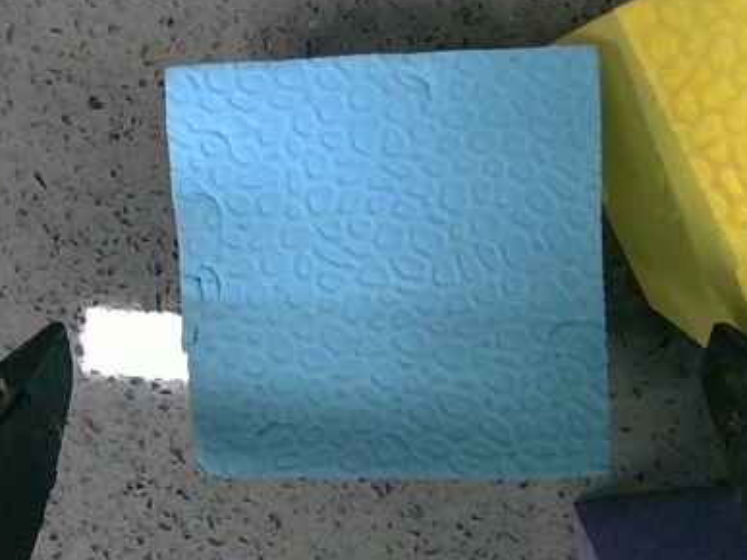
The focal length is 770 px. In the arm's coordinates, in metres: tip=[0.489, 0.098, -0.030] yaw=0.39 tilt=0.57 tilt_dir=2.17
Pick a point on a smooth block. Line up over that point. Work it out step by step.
Smooth block: pixel (388, 215)
Where the gripper would land: (371, 340)
Offset right in the picture ≈ 0.002 m
Offset up in the picture ≈ 0.018 m
Picture right, in the arm's axes = (cos(yaw), sin(yaw)) = (cos(0.39), sin(0.39)) = (0.925, 0.380)
Picture up, in the arm's axes = (-sin(yaw), cos(yaw)) = (-0.380, 0.925)
Move = offset right · picture right + offset up · picture up = 0.002 · (0.925, 0.380) + 0.018 · (-0.380, 0.925) = (-0.005, 0.017) m
Target = tip + move = (0.489, 0.098) + (-0.005, 0.017) = (0.484, 0.115) m
Length of the move = √((-0.005)² + 0.017²) = 0.018 m
Lined up already (within 0.02 m)? 0.018 < 0.02, so yes
